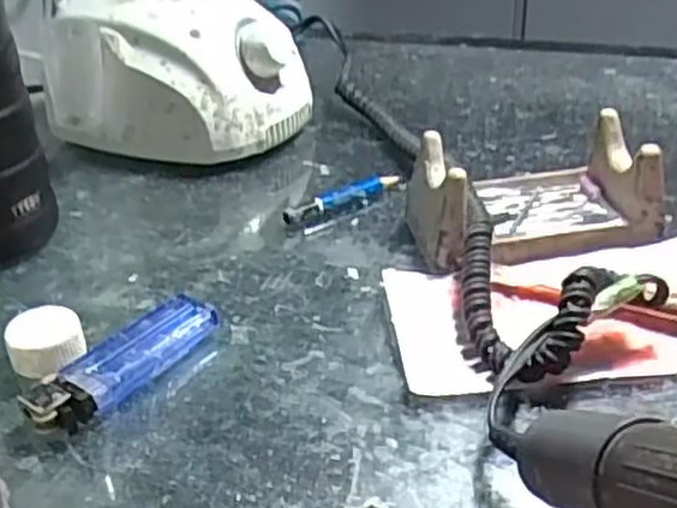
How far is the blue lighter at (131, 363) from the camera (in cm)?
30.5
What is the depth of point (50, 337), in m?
0.307
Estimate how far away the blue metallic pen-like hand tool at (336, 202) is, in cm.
40.4
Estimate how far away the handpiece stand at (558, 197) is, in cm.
35.8
